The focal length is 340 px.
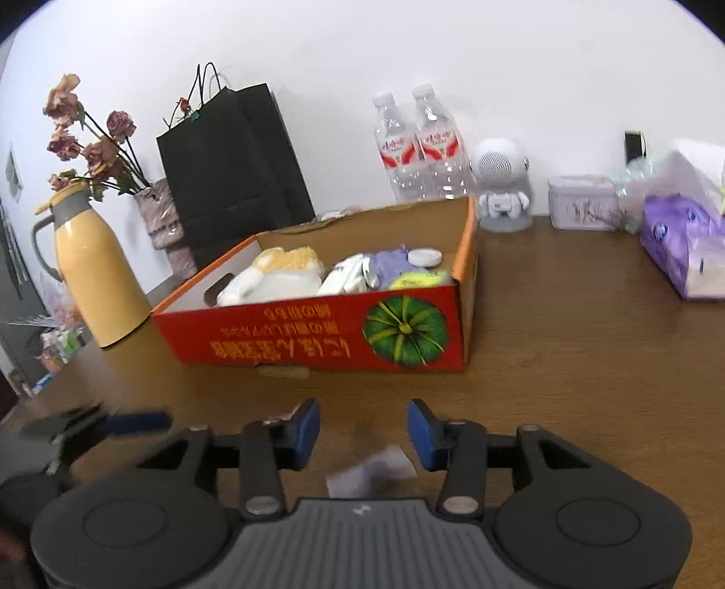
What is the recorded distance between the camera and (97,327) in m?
0.48

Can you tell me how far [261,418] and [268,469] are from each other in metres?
0.19

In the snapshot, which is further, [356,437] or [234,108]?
[234,108]

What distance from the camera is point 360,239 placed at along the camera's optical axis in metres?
0.44

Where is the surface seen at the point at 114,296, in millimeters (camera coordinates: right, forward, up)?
(-450, 482, 54)

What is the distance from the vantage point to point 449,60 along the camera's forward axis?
37.4 cm

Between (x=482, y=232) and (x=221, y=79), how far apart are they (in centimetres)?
57.9

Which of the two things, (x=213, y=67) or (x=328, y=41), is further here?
(x=213, y=67)

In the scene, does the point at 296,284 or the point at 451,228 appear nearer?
the point at 296,284

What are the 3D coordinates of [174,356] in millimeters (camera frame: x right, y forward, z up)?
(-243, 380, -39)

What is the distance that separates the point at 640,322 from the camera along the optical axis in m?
0.21

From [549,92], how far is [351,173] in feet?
1.19

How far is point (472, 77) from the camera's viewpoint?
37.9 centimetres

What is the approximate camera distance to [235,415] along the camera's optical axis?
255mm

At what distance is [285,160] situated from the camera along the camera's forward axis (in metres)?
0.53

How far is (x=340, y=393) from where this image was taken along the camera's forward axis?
247 mm

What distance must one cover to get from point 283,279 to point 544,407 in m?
0.27

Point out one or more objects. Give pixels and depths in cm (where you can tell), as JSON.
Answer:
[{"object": "small clear plastic wrapper", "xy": [372, 467]}, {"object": "tin", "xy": [582, 204], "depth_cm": 36.3}, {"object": "purple tissue pack", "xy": [684, 244]}, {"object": "white robot speaker", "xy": [500, 182], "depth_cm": 40.4}, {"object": "yellow thermos", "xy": [95, 272], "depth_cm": 44.8}, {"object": "yellow-white plush", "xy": [281, 267]}]
